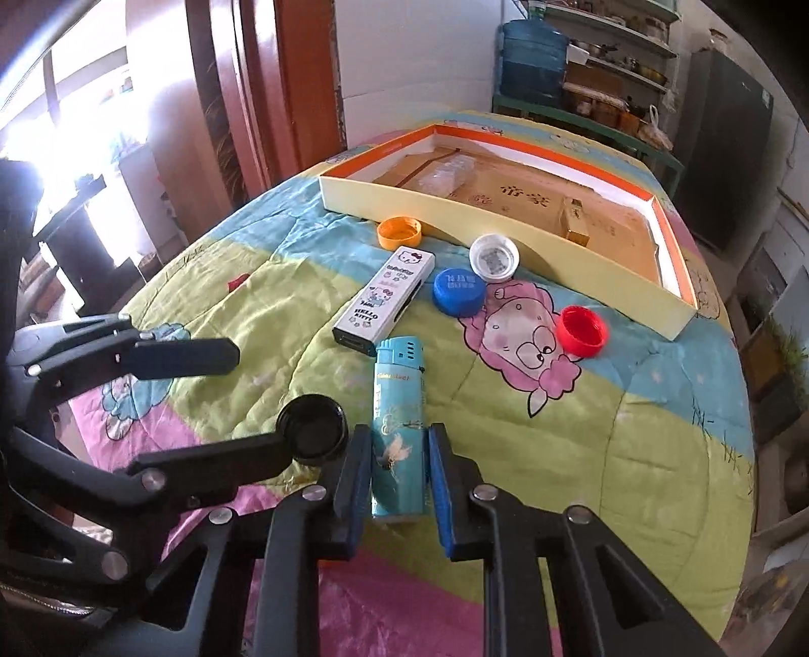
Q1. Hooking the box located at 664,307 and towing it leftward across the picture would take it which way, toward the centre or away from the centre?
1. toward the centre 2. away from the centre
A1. 1

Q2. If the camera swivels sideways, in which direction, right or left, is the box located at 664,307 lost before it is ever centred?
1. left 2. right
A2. 1

